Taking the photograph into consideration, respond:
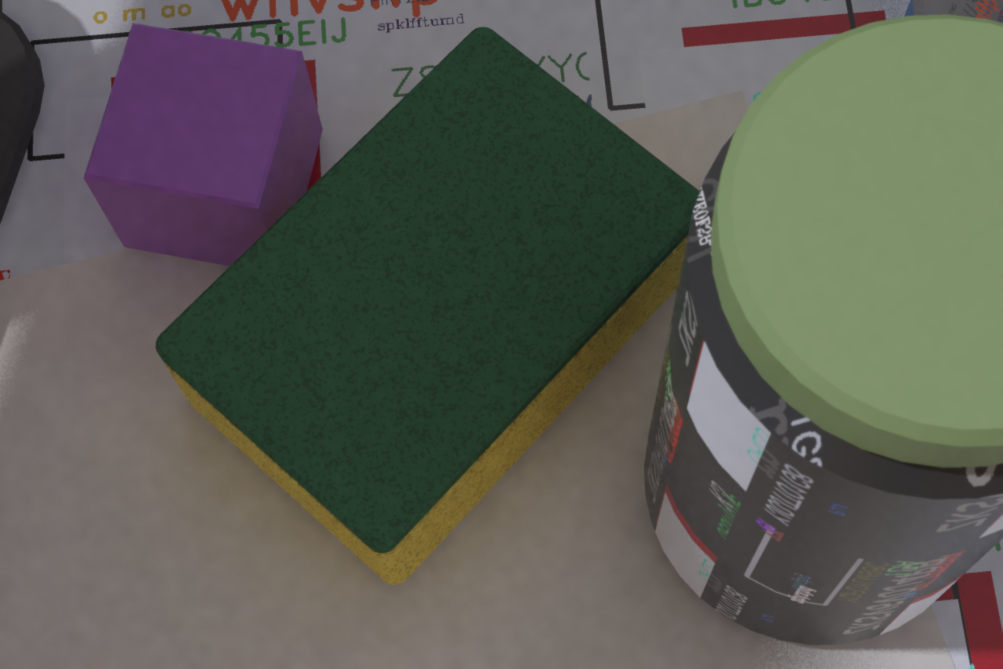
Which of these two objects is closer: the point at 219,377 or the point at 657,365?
the point at 219,377

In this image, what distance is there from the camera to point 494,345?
1.217 feet

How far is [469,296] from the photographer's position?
0.375 meters

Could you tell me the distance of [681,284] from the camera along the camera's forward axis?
287mm

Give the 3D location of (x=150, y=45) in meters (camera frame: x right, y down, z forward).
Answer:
(-0.083, -0.068, 0.397)

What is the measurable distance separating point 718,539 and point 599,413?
77 millimetres

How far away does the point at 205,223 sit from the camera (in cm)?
39.7

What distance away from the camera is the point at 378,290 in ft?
1.234

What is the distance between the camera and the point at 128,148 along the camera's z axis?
387mm

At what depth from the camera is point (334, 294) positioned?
376 mm

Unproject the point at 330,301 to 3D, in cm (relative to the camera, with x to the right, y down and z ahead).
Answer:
(-3.8, -0.7, 37.5)

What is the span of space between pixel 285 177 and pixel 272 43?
0.191 feet

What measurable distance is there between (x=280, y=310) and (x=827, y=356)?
161 millimetres

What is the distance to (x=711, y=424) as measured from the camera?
28.9 centimetres

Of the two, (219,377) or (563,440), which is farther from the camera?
(563,440)

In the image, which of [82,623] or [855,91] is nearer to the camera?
[855,91]

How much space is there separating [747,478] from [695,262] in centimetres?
4.2
